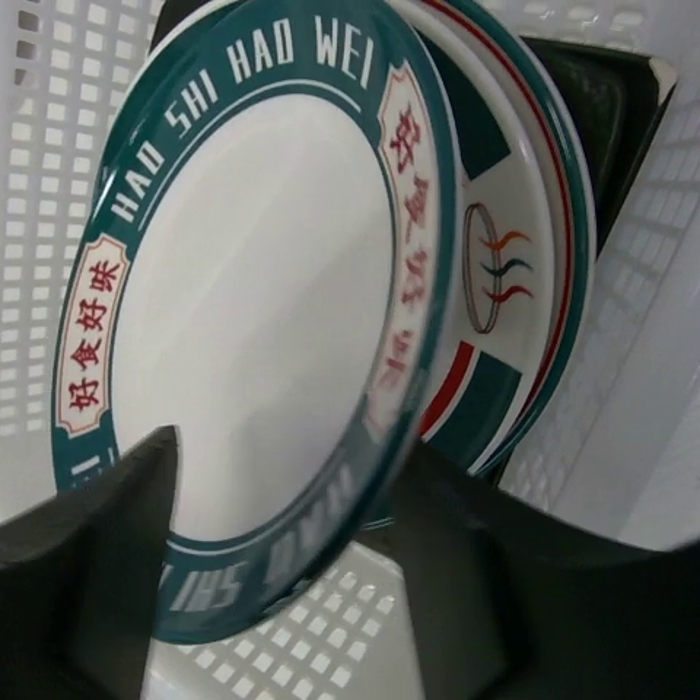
**Question:** Which way — left or right — should the gripper slide to avoid the teal-red rimmed plate near <498, 279>?
**Answer:** Left

**Question:** Vertically in the image, from the dark square plate near <610, 102> to the teal-red rimmed plate near <498, 279>: up or down?
**Answer:** Down

**Question:** Which way must the teal-red rimmed plate near <498, 279> move to reach the dark square plate near <610, 102>, left or right?
**Answer:** Right

**Question:** Does a 40 mm forward stroke of the gripper carry the fingertips past the dark square plate near <610, 102>? Reply YES or NO.
**Answer:** NO

